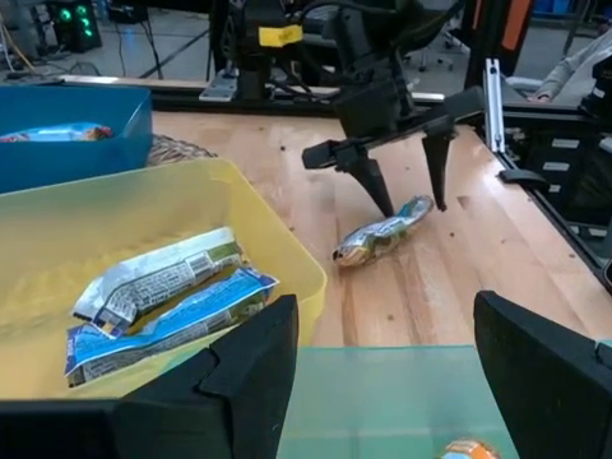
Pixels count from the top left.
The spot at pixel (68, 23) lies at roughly 167.1 in from the camera.
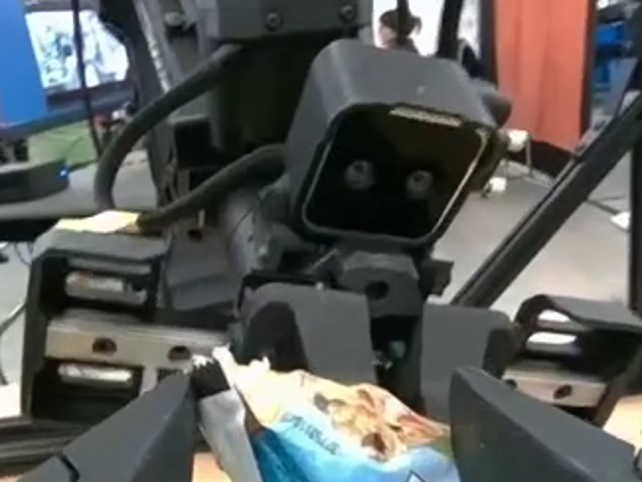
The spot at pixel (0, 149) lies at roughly 40.8 in from the camera.
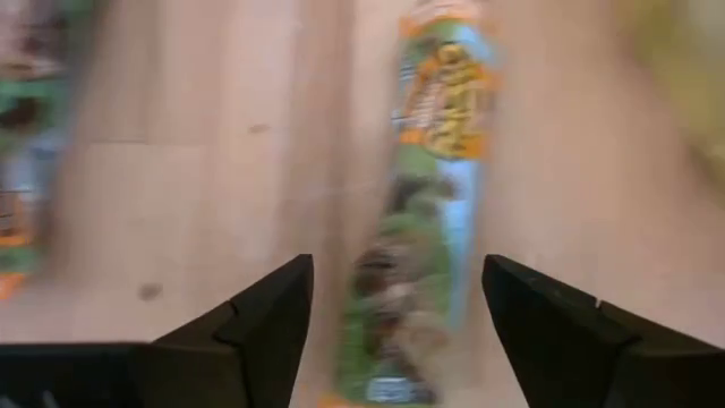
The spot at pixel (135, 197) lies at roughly 5.1 in from the camera.
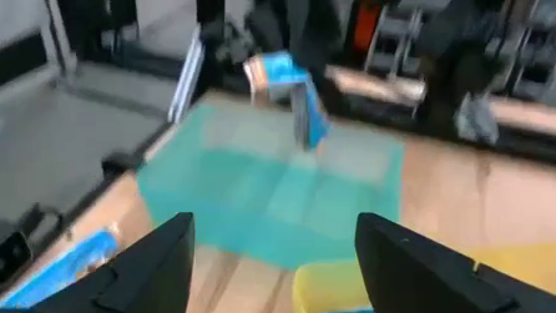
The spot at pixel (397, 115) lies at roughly 24.7 in from the camera.
